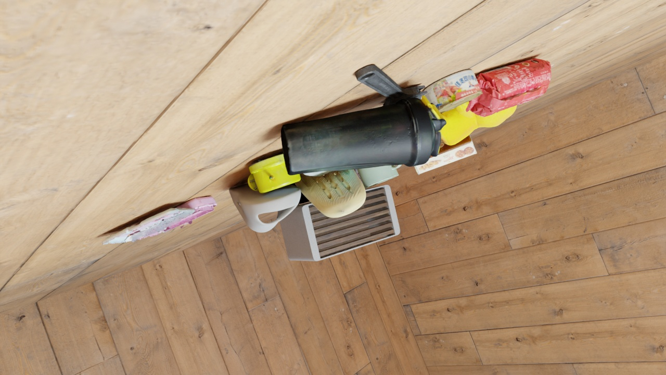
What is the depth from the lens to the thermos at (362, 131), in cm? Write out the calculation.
Edges: (284, 159), (444, 125)
Actual span across the line of sight ≈ 22.4 cm
Span in pixels = √((444 − 284)² + (159 − 125)²) = 164 px
Focal length ≈ 480 px
Depth = focal length × actual span ÷ span in pixels = 480 × 22.4 ÷ 164 = 65.6 cm
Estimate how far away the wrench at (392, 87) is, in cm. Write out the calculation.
Edges: (356, 71), (420, 98)
Actual span across the line of sight ≈ 9.3 cm
Span in pixels = √((420 − 356)² + (98 − 71)²) = 69 px
Depth = focal length × actual span ÷ span in pixels = 480 × 9.3 ÷ 69 = 64.7 cm
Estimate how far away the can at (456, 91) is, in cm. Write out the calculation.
Edges: (423, 97), (474, 74)
Actual span across the line of sight ≈ 9.1 cm
Span in pixels = √((474 − 423)² + (97 − 74)²) = 56 px
Depth = focal length × actual span ÷ span in pixels = 480 × 9.1 ÷ 56 = 78.0 cm
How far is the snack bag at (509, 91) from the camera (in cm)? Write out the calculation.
Edges: (469, 102), (550, 78)
Actual span across the line of sight ≈ 14.9 cm
Span in pixels = √((550 − 469)² + (102 − 78)²) = 84 px
Depth = focal length × actual span ÷ span in pixels = 480 × 14.9 ÷ 84 = 85.1 cm
